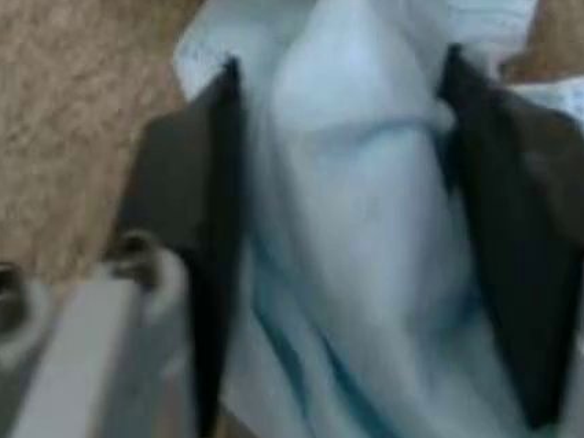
The camera is separated from point (393, 235) by 4.0 in.
distance from point (77, 337) to point (253, 293) is roughly 1.8 in
The distance between the lens and point (194, 232) is 3.3 in.
Point (443, 242) and point (194, 232) sit about 1.6 in from each other.
Between point (393, 235) and point (102, 435), the distance is 2.1 in.
The nearer to the camera, of point (155, 398) and point (253, 293), is point (155, 398).
